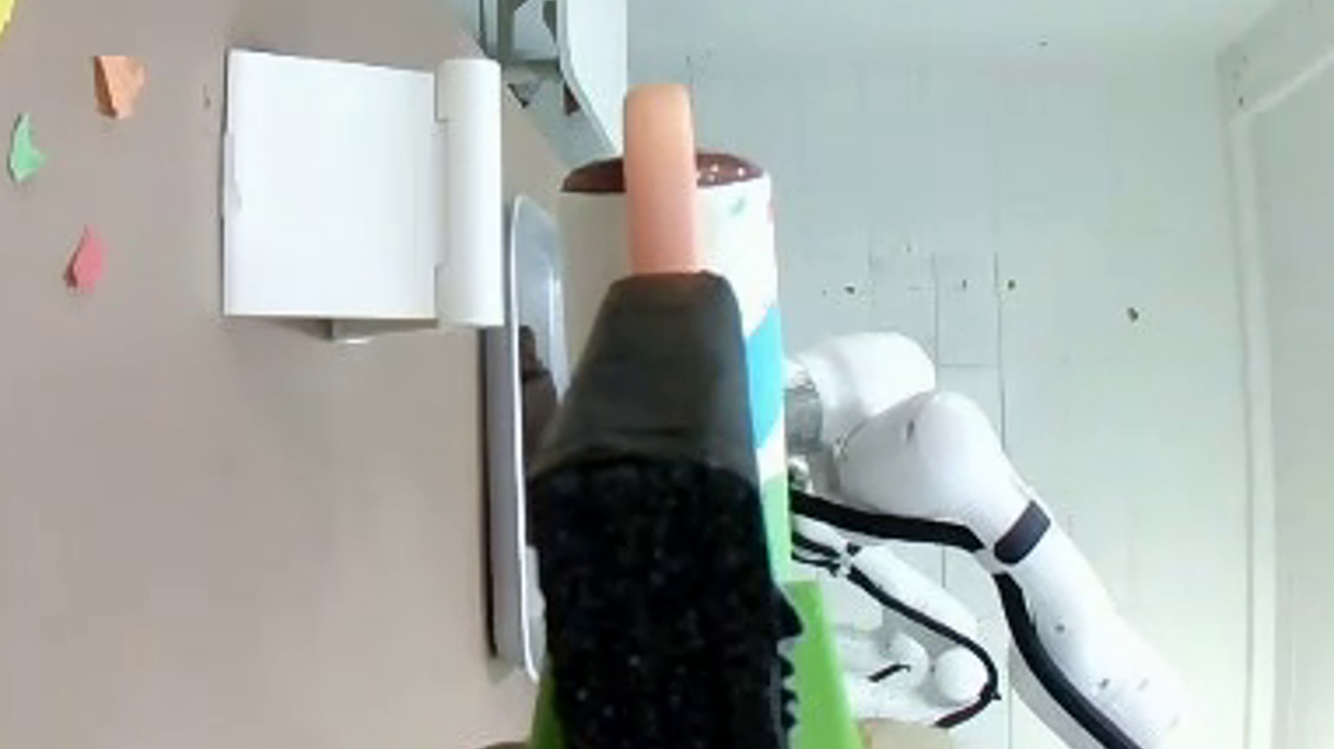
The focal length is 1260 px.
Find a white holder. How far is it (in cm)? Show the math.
Location: (362, 166)
Edges: (225, 192), (502, 192)
Size in the image = 502 - 225 = 277 px
True size ≈ 10.9 cm
Distance = focal length * true size / size in the image = 1260 * 10.9 / 277 = 49.6 cm
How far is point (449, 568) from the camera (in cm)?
78.8
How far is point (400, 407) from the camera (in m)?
0.695
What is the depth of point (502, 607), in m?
0.896
